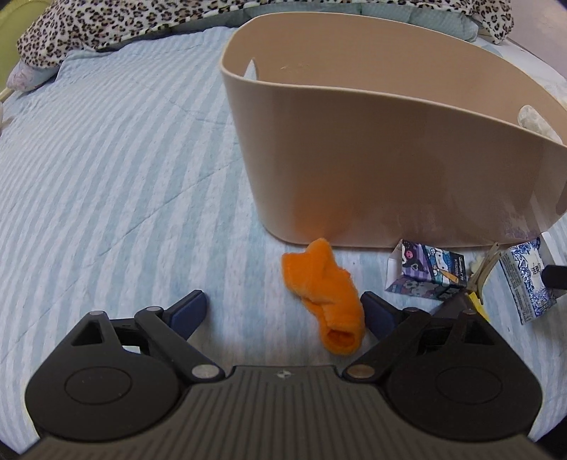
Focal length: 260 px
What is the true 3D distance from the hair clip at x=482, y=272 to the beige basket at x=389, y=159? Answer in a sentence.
In the real scene, the hair clip at x=482, y=272 and the beige basket at x=389, y=159 are separated by 0.123 m, point to point.
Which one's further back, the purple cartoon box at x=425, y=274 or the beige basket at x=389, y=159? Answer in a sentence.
Of the pair the purple cartoon box at x=425, y=274 and the beige basket at x=389, y=159, the one farther out is the purple cartoon box.
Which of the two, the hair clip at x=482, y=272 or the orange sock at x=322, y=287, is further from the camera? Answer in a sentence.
Comparing how far the hair clip at x=482, y=272 and the orange sock at x=322, y=287 are from the camera, the farther is the hair clip.
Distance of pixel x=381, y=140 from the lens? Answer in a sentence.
The camera's distance to pixel x=381, y=140 comes out to 0.089 m.
